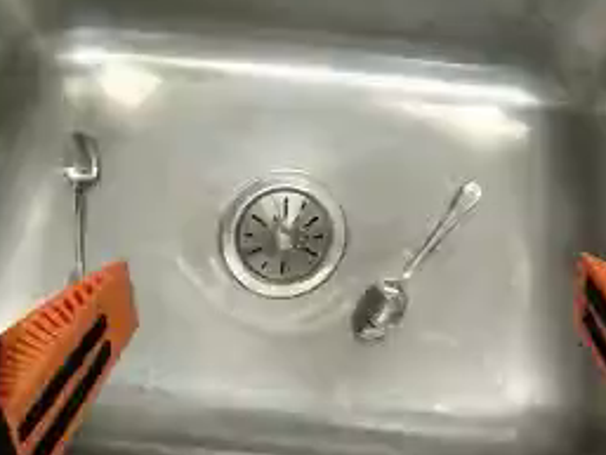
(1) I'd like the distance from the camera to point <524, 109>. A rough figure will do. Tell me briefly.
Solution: 503 millimetres from the camera.
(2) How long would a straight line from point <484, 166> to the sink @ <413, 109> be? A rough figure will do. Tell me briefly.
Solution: My estimate is 85 millimetres.
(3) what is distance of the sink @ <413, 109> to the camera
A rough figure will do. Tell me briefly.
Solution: 522 millimetres.
